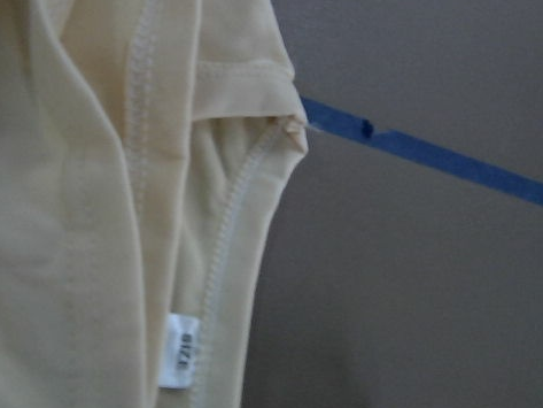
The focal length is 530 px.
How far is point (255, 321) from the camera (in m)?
0.17
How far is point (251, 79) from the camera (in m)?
0.17
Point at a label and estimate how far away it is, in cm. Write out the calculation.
Location: (183, 328)
Opposite edges: (175, 388), (184, 315)
Size in the image = √((184 - 175)² + (388 - 315)²) = 74 px
Physical size ≈ 2.0 cm
Depth = focal length · physical size / size in the image = 530 · 2.0 / 74 = 14.3 cm
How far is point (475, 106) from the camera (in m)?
0.23
